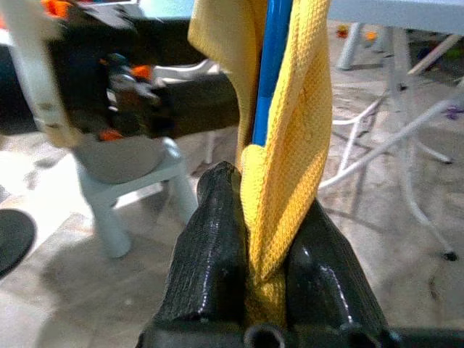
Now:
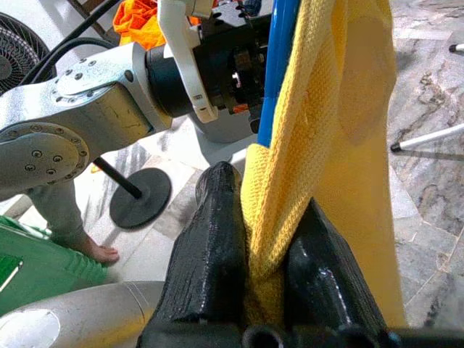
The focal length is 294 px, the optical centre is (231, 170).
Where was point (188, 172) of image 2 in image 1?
[62, 216]
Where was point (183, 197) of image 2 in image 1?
[50, 246]
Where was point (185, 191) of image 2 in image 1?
[55, 239]
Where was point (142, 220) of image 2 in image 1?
out of view
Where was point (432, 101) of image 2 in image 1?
hidden
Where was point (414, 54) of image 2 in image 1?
hidden
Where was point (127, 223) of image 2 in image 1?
out of view
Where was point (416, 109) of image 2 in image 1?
hidden
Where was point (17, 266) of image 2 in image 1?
out of view
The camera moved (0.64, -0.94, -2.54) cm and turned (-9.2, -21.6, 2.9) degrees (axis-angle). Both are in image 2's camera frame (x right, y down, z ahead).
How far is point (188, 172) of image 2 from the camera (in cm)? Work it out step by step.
Same point in image 1: (62, 216)
Lens distortion: small
With the camera's turn undone = (62, 216) rotated by (9.2, 21.6, -2.9) degrees = (190, 170)
Disparity in x = 190 - 188 = 2 px, too small to triangulate
Depth ≈ 121.3 cm
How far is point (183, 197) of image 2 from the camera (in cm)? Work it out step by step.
Same point in image 1: (50, 246)
Lens distortion: small
With the camera's turn undone = (50, 246) rotated by (9.2, 21.6, -2.9) degrees = (184, 195)
Disparity in y = 195 - 197 = -2 px, too small to triangulate
Depth ≈ 114.7 cm
